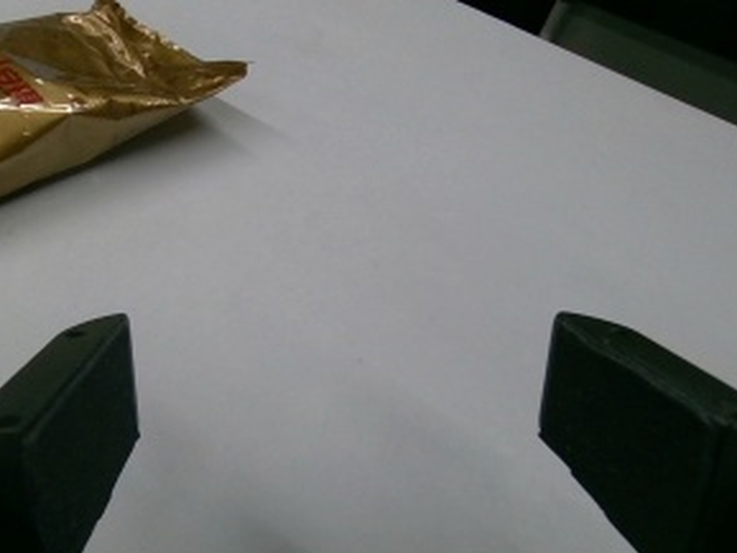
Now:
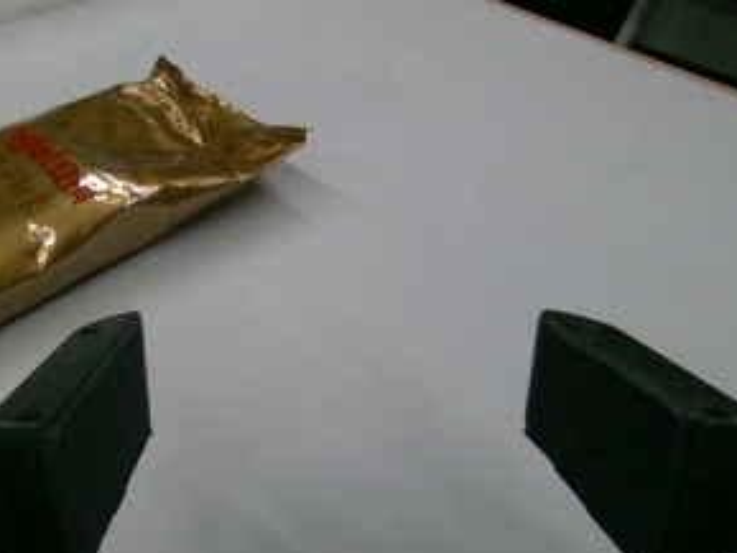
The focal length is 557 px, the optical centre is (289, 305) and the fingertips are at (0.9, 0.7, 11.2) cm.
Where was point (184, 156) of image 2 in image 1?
[127, 82]
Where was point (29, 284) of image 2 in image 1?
out of view
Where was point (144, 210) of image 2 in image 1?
[88, 121]
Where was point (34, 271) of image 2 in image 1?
out of view
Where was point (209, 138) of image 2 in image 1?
[151, 71]
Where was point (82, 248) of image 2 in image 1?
[26, 150]
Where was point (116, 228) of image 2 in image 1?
[60, 134]
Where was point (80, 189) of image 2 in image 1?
[23, 94]
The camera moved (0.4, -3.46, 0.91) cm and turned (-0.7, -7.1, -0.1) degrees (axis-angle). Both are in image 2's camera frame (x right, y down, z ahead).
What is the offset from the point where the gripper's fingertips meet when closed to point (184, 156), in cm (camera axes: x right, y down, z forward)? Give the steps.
Same point in image 1: (127, 82)
Lens distortion: small
Corrected for the turn = (127, 82) rotated by (0.7, 7.1, 0.1) degrees = (199, 80)
Disparity in y = 80 - 156 = -76 px
Pixels from centre = 80 - 305 = -225 px
Depth = (focal length * move down - pixels from centre * move ahead) / disparity = (557 * (-3.46) - (-225) * 0.91) / (-76) = (-1927.22 - (-204.75)) / (-76) = -1722.47 / (-76) = 22.7 cm
Right of the camera = (x - centre x) * depth / focal length = (184 - 289) * 22.7 / 557 = -4.3 cm
Down from the camera = (y - centre y) * depth / focal length = (156 - 305) * 22.7 / 557 = -6.1 cm
From the fingertips = (right, down, depth) - fingertips = (-4.3, -6.1, 22.7) - (0.9, 0.7, 11.2) = (-5.2, -6.8, 11.5) cm
Is that point where the fingertips would close? no
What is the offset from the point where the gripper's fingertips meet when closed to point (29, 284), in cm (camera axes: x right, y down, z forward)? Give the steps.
Same point in image 1: out of view, so can't triangulate
Depth by eye ~ 17.6 cm
Right of the camera = (x - centre x) * depth / focal length = (29 - 289) * 17.6 / 557 = -8.2 cm
Down from the camera = (y - centre y) * depth / focal length = (284 - 305) * 17.6 / 557 = -0.7 cm
From the fingertips = (right, down, depth) - fingertips = (-8.2, -0.7, 17.6) - (0.9, 0.7, 11.2) = (-9.1, -1.4, 6.4) cm
Is that point where the fingertips would close? no
